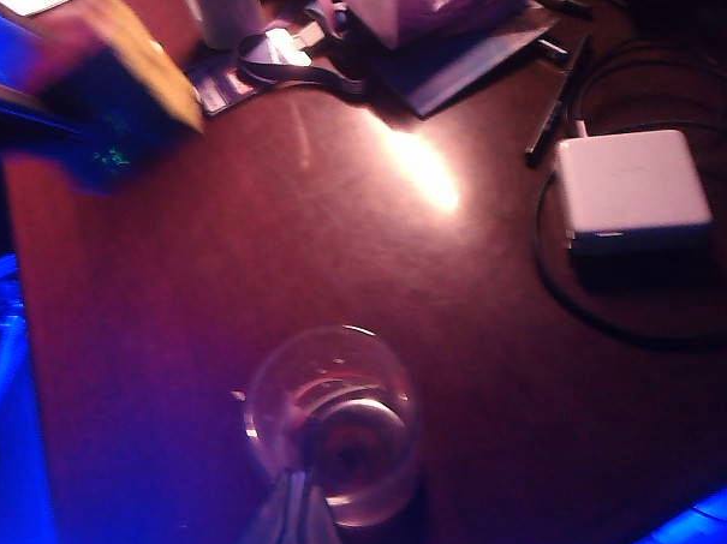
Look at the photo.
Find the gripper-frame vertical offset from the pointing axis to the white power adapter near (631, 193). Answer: 58 mm down.
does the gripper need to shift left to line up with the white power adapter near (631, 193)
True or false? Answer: False.
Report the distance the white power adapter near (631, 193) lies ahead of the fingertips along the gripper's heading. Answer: Approximately 255 mm.
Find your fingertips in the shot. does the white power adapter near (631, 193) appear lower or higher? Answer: Higher.
